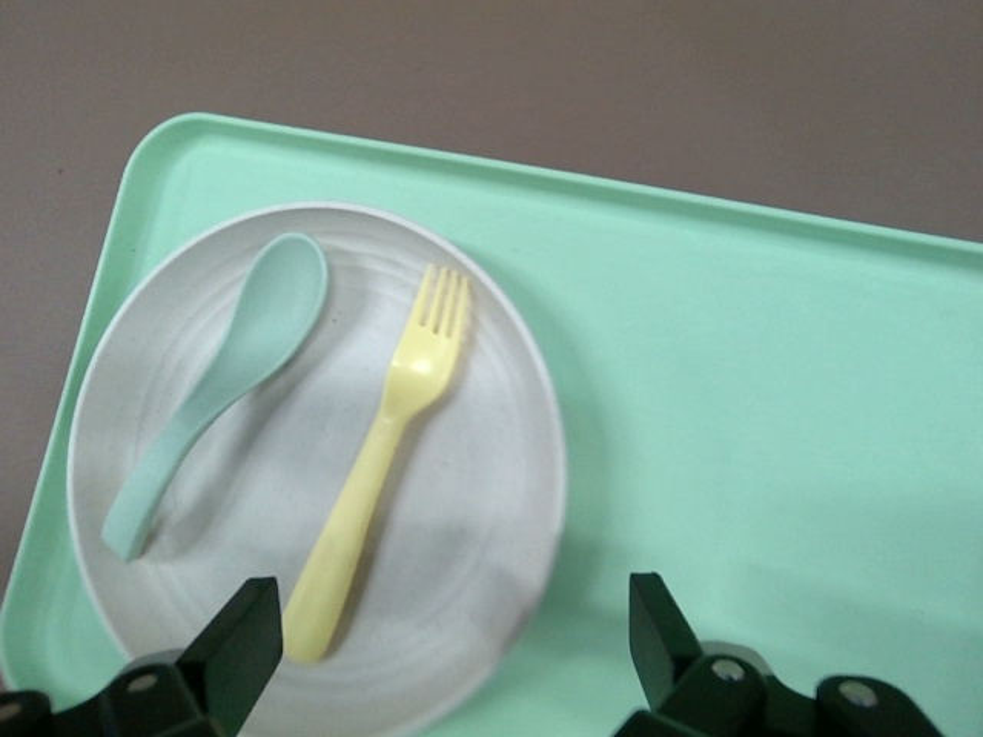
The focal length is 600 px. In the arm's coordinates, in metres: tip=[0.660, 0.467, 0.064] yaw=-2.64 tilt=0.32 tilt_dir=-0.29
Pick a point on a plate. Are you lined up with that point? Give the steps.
Plate: pixel (460, 492)
Where the gripper would land: (495, 553)
Gap right in the picture ~ -0.014 m
Gap up in the picture ~ 0.022 m
Picture right, in the arm's axes = (cos(yaw), sin(yaw)) = (cos(-2.64), sin(-2.64)) = (-0.877, -0.481)
Picture up, in the arm's axes = (-sin(yaw), cos(yaw)) = (0.481, -0.877)
Move = gap right * picture right + gap up * picture up = -0.014 * (-0.877, -0.481) + 0.022 * (0.481, -0.877) = (0.023, -0.013) m
Target = tip + move = (0.660, 0.467) + (0.023, -0.013) = (0.683, 0.454) m
Distance to move = sqrt(0.023**2 + (-0.013)**2) = 0.026 m
Lined up (within 0.02 m)? 0.026 >= 0.02, so no
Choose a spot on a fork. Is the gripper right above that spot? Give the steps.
Fork: pixel (378, 461)
Where the gripper would land: (495, 553)
Gap right in the picture ~ -0.043 m
Gap up in the picture ~ 0.032 m
Picture right, in the arm's axes = (cos(yaw), sin(yaw)) = (cos(-2.64), sin(-2.64)) = (-0.877, -0.481)
Picture up, in the arm's axes = (-sin(yaw), cos(yaw)) = (0.481, -0.877)
Move = gap right * picture right + gap up * picture up = -0.043 * (-0.877, -0.481) + 0.032 * (0.481, -0.877) = (0.053, -0.007) m
Target = tip + move = (0.660, 0.467) + (0.053, -0.007) = (0.713, 0.460) m
Distance to move = sqrt(0.053**2 + (-0.007)**2) = 0.053 m
Lined up (within 0.02 m)? 0.053 >= 0.02, so no
